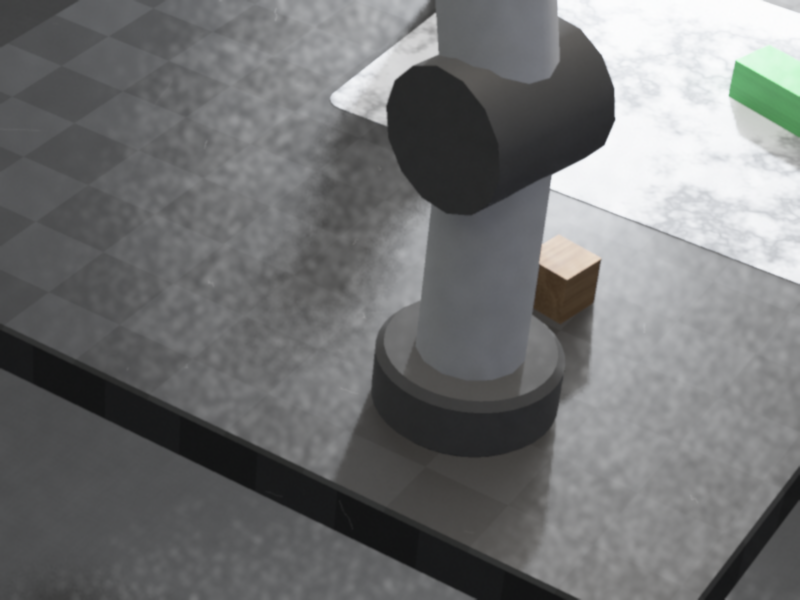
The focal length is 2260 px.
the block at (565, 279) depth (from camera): 117 centimeters
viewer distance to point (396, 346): 110 centimeters
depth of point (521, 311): 107 centimeters
